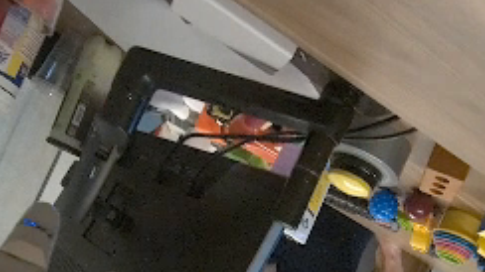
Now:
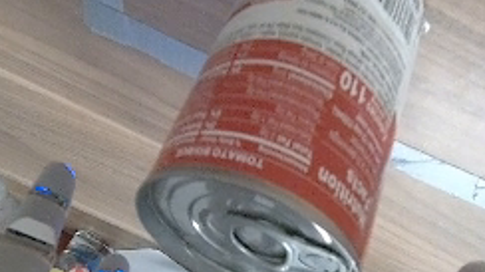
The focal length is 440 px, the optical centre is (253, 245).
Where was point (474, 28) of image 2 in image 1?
out of view
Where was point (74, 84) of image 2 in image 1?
out of view
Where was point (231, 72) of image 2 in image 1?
out of view
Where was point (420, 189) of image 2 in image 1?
out of view
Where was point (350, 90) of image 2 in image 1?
out of view
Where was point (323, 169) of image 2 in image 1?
out of view
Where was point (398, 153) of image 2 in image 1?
out of view
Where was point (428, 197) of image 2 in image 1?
out of view
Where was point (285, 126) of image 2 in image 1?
out of view
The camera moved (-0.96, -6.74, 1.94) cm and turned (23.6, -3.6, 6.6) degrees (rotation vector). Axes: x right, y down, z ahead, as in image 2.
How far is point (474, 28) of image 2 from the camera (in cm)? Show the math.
In image 1: out of view, so can't triangulate
Depth ≈ 15.7 cm
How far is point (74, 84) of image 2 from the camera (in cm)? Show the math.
In image 1: out of view, so can't triangulate
Depth ≈ 27.4 cm
